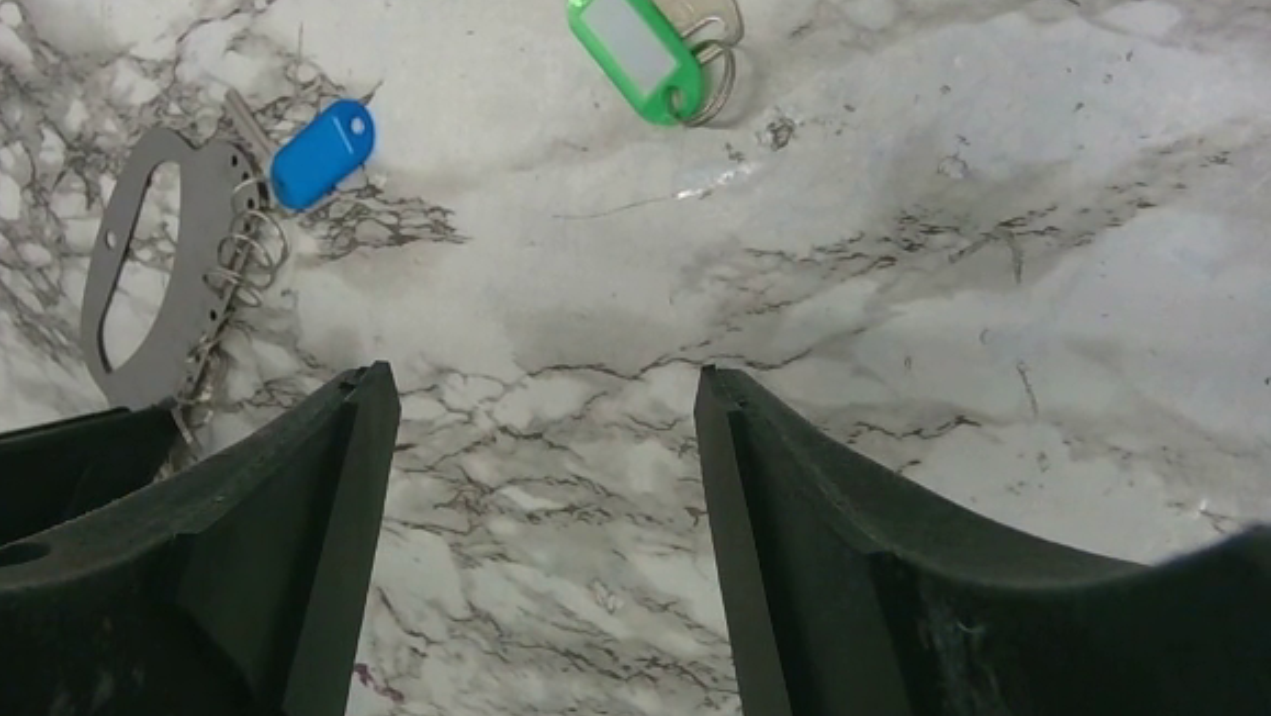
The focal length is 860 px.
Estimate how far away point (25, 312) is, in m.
0.395
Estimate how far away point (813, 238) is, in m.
0.215
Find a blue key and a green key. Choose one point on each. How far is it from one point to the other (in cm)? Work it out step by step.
Blue key: pixel (323, 152), depth ~ 28.6 cm
Green key: pixel (635, 40), depth ~ 22.5 cm
Gap across the image ~ 10.2 cm
Depth gap = 28.6 - 22.5 = 6.1 cm
Total distance = sqrt(gap across the image**2 + depth gap**2) = sqrt(10.2**2 + 6.1**2) = 11.9 cm
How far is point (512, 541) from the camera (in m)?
0.273
